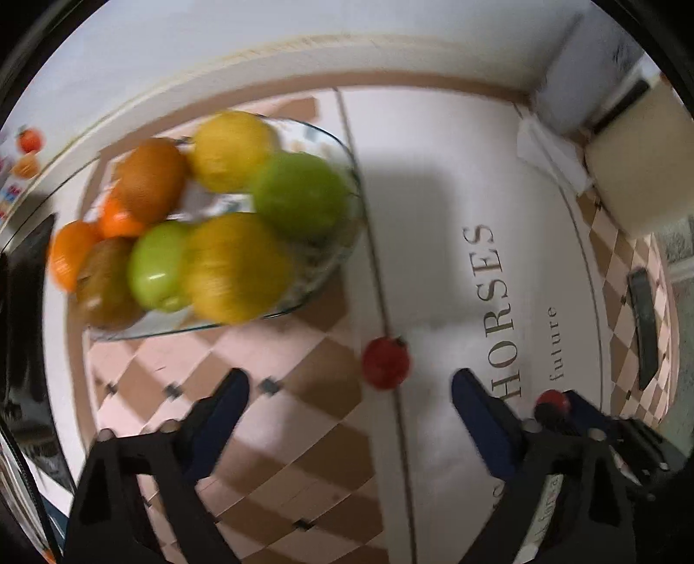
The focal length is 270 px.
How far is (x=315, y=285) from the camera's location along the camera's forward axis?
15.3 cm

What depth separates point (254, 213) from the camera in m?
0.14

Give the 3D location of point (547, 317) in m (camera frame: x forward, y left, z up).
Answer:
(0.183, -0.172, -0.019)

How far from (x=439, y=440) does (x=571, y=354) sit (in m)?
0.15

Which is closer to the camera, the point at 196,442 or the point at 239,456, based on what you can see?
the point at 196,442

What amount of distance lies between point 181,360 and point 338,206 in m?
0.16

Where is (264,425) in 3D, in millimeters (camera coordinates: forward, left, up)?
(164, 59, -91)

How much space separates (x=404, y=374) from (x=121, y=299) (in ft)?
0.61

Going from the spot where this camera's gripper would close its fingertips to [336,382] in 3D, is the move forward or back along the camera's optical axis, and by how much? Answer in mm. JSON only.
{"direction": "forward", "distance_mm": 41}

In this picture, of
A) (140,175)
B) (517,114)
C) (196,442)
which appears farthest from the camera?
(517,114)

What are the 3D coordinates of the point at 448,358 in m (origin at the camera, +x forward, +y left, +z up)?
(0.176, -0.070, -0.045)

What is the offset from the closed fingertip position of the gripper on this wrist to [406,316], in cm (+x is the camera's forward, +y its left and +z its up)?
(4.9, -4.0, 2.0)

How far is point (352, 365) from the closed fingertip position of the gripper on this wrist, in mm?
45

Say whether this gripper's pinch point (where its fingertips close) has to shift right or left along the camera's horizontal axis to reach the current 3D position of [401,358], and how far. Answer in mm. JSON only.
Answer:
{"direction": "right", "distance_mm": 31}

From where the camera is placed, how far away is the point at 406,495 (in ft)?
0.52

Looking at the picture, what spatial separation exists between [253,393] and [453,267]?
6.73 inches

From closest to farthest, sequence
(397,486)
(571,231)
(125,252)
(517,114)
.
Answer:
(125,252)
(397,486)
(571,231)
(517,114)

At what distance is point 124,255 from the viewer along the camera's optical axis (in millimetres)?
129

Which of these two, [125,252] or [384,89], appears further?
[384,89]

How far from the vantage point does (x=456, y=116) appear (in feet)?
0.71

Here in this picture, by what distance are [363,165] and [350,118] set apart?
0.199 ft

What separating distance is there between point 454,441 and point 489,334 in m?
0.09

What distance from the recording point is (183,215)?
181 millimetres

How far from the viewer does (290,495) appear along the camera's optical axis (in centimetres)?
15.5

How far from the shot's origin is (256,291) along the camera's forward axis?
117 mm

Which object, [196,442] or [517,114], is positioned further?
[517,114]

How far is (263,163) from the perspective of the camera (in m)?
0.14
